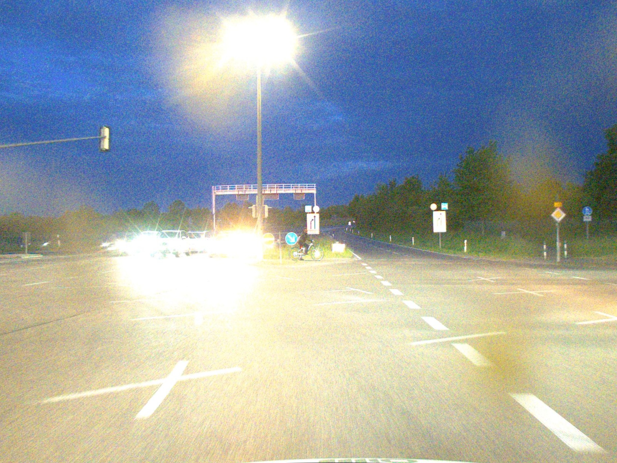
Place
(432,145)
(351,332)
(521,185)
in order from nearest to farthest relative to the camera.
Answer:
(351,332) < (521,185) < (432,145)

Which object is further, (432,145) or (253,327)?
(432,145)

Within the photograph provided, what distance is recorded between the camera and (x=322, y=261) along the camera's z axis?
3225cm

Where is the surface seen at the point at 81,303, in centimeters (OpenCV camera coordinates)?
(-491, 149, 1374)

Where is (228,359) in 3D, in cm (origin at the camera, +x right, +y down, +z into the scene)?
(-98, 149, 770)

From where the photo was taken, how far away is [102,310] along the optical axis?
12.6 meters

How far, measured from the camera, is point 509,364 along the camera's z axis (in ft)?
24.6

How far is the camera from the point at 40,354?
26.7 feet

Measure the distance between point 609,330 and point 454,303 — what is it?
165 inches

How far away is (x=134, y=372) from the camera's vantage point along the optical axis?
23.1 ft

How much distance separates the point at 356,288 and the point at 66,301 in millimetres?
7753

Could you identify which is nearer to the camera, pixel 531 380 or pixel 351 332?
pixel 531 380

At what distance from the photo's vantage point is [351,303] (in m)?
13.9

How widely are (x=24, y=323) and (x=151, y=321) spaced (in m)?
2.13

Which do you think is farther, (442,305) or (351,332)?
(442,305)

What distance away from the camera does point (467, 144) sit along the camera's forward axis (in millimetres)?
60449

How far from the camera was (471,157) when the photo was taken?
2340 inches

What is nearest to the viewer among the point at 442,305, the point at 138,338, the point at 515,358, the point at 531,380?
the point at 531,380

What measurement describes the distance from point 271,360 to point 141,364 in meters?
1.53

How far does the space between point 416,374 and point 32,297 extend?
37.5 feet

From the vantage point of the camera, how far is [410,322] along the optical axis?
11012 millimetres

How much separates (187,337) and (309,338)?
6.08 feet

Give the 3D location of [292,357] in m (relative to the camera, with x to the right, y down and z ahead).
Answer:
(-0.20, 1.50, 7.84)
